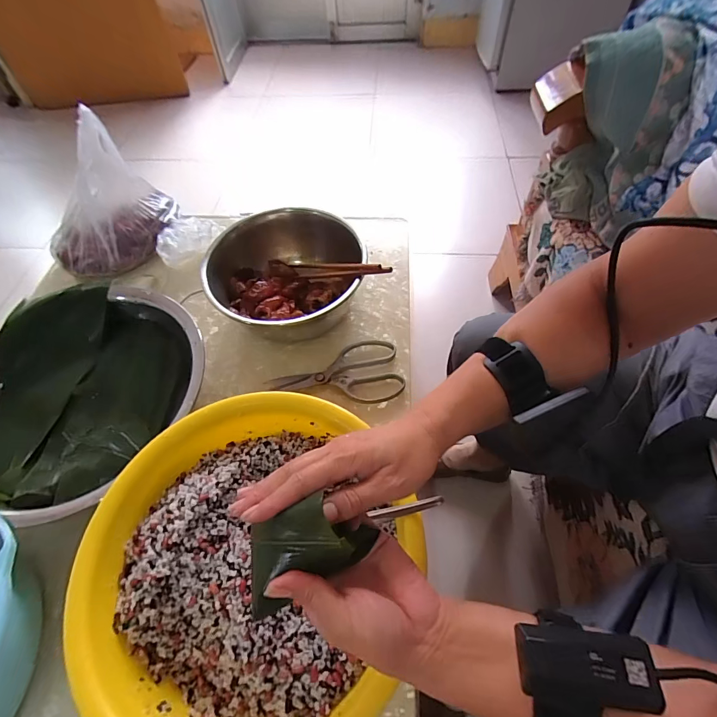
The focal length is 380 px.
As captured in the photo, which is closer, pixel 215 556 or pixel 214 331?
pixel 215 556

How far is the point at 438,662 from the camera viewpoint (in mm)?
242

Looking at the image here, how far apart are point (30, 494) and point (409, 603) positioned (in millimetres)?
442

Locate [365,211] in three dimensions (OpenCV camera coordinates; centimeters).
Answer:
(5.2, -104.9, 267.7)

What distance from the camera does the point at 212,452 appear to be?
45.0cm

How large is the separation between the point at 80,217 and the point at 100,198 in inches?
1.88

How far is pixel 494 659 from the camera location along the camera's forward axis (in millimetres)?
240

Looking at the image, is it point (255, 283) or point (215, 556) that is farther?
point (255, 283)

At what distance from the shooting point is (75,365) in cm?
55.6

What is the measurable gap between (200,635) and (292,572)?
18.1cm

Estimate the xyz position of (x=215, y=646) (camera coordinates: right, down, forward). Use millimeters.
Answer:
(-130, 260, 340)

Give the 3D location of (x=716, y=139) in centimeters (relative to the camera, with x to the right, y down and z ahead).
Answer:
(55.4, -33.8, 58.1)

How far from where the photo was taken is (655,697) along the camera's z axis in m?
0.20

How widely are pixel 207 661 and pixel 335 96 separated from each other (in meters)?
2.48

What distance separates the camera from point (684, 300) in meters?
0.28

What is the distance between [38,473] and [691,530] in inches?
27.73

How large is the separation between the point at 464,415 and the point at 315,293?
38.1 cm

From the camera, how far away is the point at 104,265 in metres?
0.69

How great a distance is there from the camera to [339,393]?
55.8cm

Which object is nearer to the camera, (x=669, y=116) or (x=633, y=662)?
(x=633, y=662)

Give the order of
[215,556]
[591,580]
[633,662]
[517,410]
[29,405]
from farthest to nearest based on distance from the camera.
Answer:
[591,580] > [29,405] > [215,556] > [517,410] > [633,662]

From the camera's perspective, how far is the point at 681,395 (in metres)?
0.41

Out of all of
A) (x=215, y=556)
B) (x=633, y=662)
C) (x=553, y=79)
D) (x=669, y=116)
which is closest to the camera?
(x=633, y=662)
